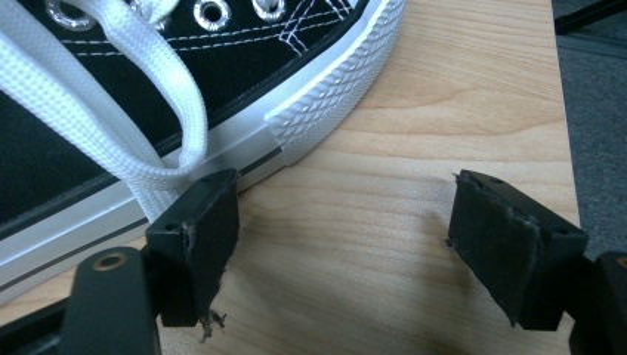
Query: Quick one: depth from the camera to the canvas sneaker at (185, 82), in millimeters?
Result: 81 mm
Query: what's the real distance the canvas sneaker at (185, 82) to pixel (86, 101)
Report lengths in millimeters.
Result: 22 mm
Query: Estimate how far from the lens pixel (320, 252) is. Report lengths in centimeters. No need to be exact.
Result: 11 cm
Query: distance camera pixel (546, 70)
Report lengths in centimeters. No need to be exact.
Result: 14 cm
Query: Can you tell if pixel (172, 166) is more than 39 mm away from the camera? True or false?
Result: true
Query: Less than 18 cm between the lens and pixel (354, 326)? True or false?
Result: true
